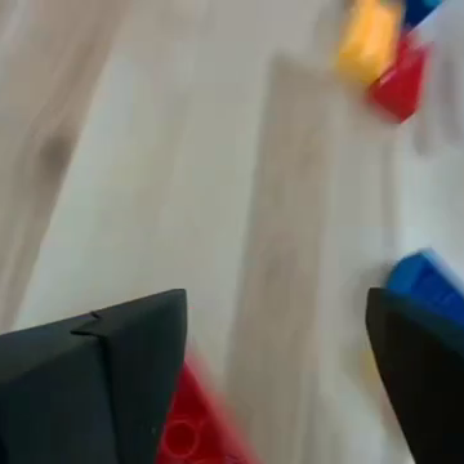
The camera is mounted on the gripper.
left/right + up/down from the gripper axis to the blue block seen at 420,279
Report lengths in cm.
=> 8.6 to the right and 4.3 down
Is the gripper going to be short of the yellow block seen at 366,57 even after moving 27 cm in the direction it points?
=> no
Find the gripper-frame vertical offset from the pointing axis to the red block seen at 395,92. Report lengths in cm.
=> 5.1 up
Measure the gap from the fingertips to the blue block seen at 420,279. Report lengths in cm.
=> 14.3
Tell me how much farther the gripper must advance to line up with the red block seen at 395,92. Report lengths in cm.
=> 20.0
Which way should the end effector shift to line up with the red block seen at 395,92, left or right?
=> right
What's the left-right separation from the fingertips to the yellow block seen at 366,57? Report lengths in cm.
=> 7.3 to the right
